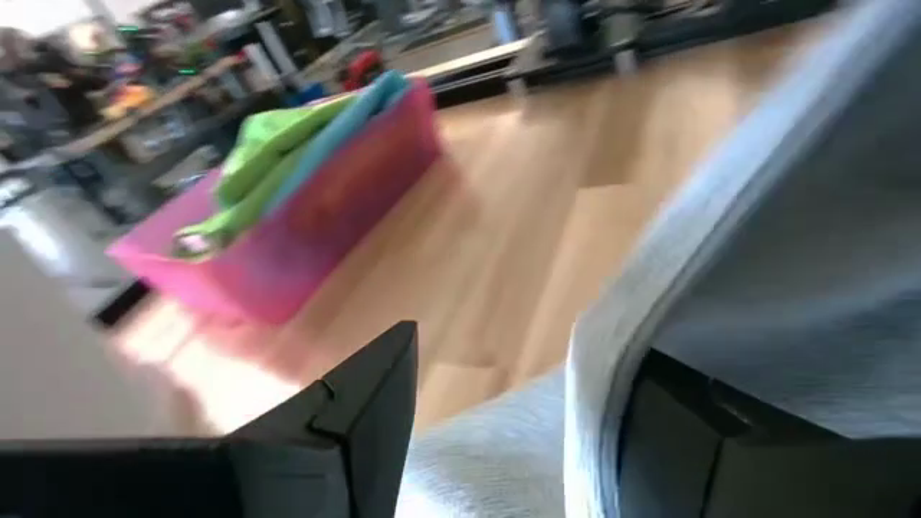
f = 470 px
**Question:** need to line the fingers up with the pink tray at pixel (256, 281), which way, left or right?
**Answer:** left

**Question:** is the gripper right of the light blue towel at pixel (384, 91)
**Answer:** yes

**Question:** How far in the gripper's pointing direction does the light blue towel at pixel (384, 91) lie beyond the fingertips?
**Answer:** approx. 30.5 centimetres

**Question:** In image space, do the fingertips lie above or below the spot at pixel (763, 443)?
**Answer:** above

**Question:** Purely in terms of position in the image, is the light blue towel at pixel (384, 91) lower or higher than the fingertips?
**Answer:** higher

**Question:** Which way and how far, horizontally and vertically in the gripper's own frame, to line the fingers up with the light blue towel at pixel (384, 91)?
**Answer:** left by 7.5 centimetres / up by 5.8 centimetres

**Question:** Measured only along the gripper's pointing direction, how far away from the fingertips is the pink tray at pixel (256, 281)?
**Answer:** approx. 18.8 centimetres

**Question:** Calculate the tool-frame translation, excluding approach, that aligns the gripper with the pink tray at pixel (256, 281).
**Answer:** left by 14.8 centimetres / down by 6.1 centimetres

